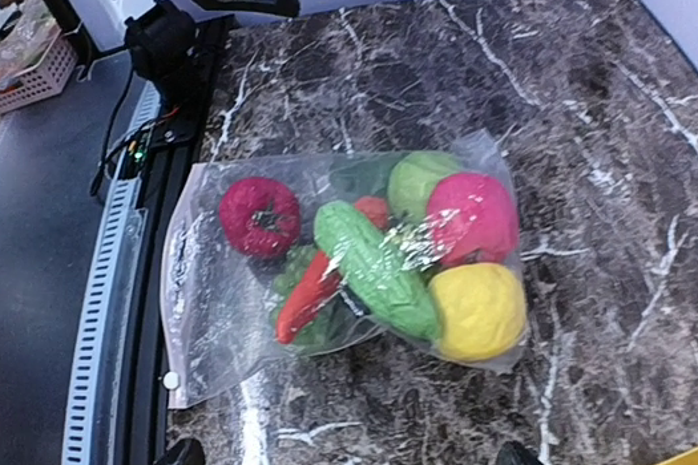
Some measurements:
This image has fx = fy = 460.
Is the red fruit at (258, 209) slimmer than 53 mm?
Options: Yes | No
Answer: No
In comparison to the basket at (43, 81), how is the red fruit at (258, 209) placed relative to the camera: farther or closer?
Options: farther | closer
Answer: closer
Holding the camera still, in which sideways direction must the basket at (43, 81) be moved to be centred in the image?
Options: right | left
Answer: right
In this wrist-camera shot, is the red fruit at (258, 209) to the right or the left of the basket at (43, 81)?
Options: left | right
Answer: right
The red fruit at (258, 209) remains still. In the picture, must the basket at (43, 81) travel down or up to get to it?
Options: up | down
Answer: down
